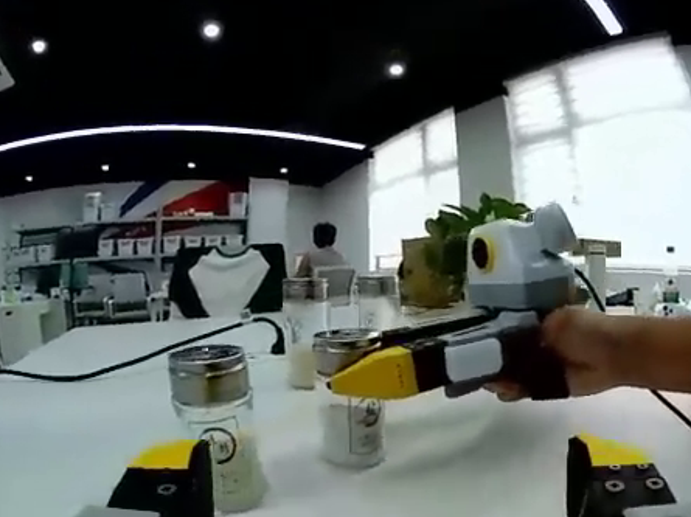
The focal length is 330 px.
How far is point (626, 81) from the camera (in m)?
1.508
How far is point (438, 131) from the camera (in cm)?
320.2
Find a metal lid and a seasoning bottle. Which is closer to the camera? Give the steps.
Metal lid: pixel (297, 287), depth ≈ 33.6 cm
Seasoning bottle: pixel (207, 376), depth ≈ 13.3 cm
Compare the depths: 13.3 < 33.6
Closer to the camera: seasoning bottle
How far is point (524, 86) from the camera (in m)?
2.238
